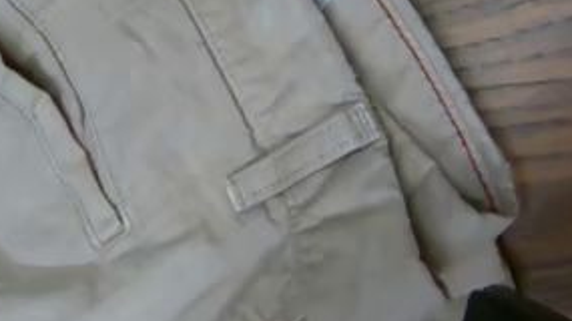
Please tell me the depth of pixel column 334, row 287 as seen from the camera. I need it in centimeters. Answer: Roughly 22.7 cm.
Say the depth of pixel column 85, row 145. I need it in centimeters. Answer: The camera is 25.1 cm from pixel column 85, row 145.
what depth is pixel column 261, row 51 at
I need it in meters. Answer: Pixel column 261, row 51 sits about 0.225 m away.
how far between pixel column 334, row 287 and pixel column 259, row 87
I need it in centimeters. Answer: I'd say 7.0 cm.
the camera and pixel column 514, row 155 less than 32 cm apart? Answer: Yes
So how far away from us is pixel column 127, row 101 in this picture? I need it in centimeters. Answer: Looks like 24.4 cm.
